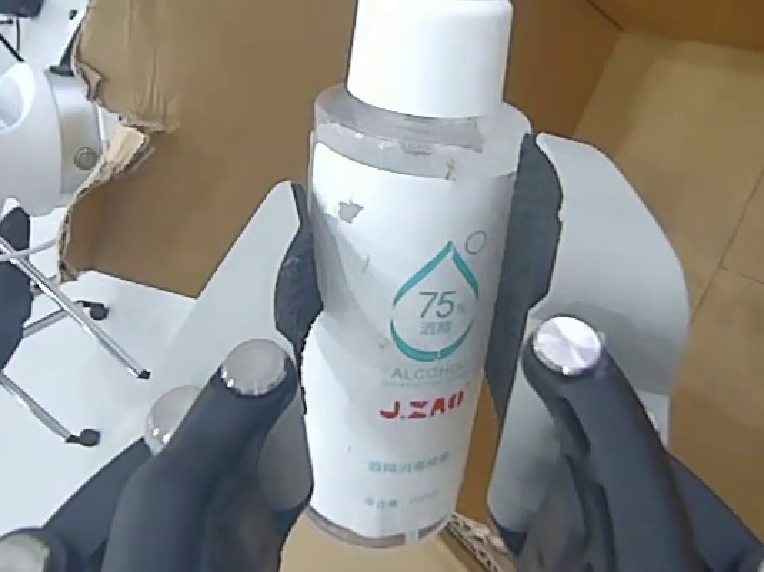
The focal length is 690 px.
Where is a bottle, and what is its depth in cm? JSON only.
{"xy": [416, 146], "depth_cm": 11.2}
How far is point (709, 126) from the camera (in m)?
0.36
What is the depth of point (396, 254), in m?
0.12
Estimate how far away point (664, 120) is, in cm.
37.5
